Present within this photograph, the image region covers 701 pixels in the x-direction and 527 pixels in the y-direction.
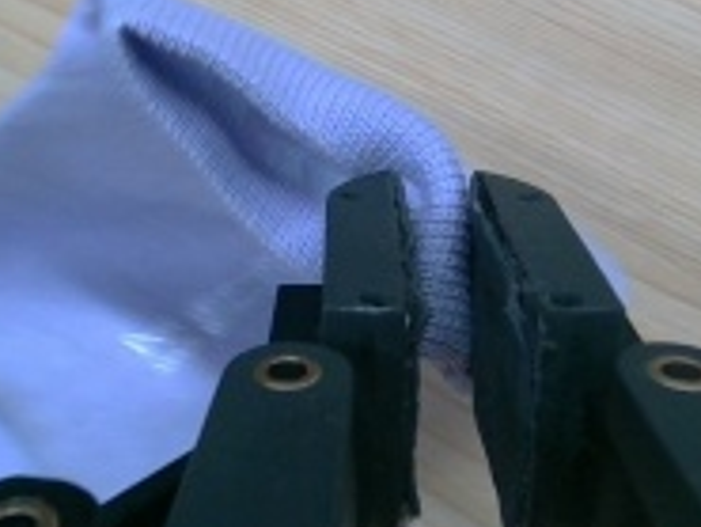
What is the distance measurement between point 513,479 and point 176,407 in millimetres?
92

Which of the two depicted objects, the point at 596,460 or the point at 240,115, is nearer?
the point at 596,460

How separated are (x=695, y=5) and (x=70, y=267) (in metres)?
0.153

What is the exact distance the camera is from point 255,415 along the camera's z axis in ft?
0.213

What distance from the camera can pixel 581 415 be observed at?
7.6 centimetres

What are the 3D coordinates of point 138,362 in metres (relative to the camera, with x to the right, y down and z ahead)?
(-0.041, 0.019, 0.164)

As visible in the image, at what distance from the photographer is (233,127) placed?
0.116 metres

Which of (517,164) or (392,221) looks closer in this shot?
(392,221)

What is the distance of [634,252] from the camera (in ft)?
0.530

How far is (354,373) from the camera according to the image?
76 mm

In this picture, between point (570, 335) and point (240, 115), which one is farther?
point (240, 115)

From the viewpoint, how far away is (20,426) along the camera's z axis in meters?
0.158

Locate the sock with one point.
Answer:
[130,191]

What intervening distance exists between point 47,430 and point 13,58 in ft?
0.367

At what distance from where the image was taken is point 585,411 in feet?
0.249

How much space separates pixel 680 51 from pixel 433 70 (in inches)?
2.23

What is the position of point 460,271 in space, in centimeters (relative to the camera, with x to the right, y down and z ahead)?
(1.4, 0.1, 10.1)

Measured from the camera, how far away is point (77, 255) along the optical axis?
163 millimetres
